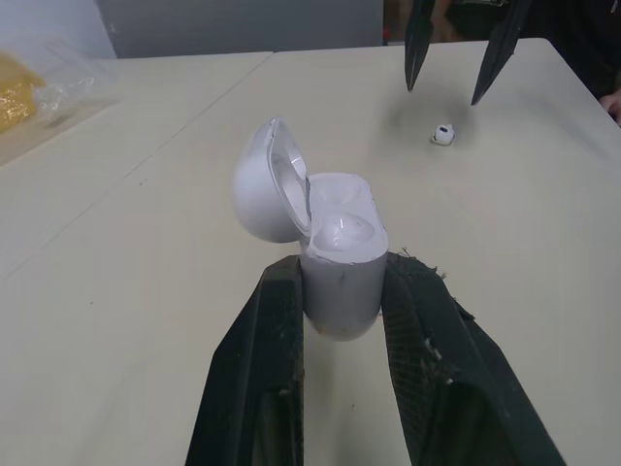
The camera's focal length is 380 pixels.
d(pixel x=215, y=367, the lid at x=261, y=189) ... 0.04 m
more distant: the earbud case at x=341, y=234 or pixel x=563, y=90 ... Pixel x=563, y=90
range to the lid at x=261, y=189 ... 0.08 m
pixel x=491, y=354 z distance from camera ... 0.06 m
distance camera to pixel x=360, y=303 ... 0.09 m
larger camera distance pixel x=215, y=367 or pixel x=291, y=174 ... Pixel x=291, y=174
